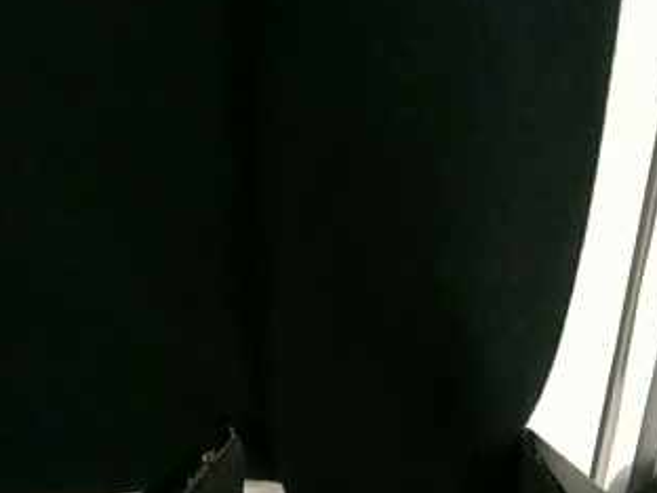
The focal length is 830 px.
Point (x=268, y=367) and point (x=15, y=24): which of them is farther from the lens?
Point (x=268, y=367).

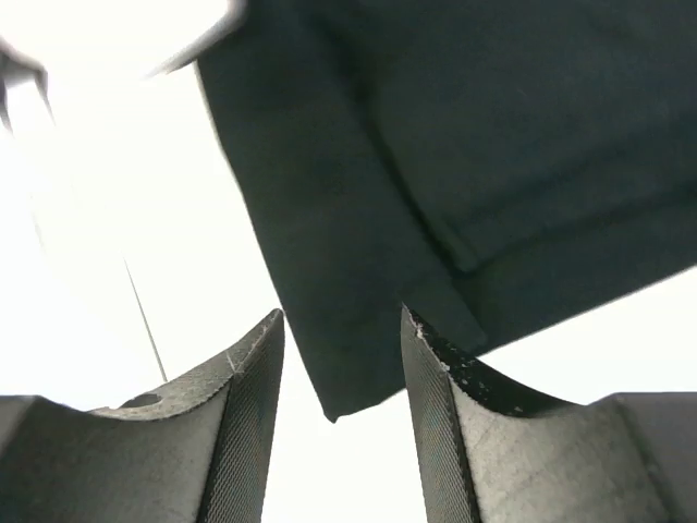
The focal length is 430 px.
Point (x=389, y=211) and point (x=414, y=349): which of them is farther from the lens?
Point (x=389, y=211).

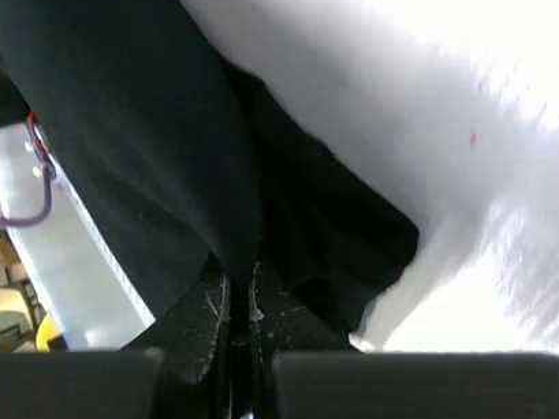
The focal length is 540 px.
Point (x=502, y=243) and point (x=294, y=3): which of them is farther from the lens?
Point (x=294, y=3).

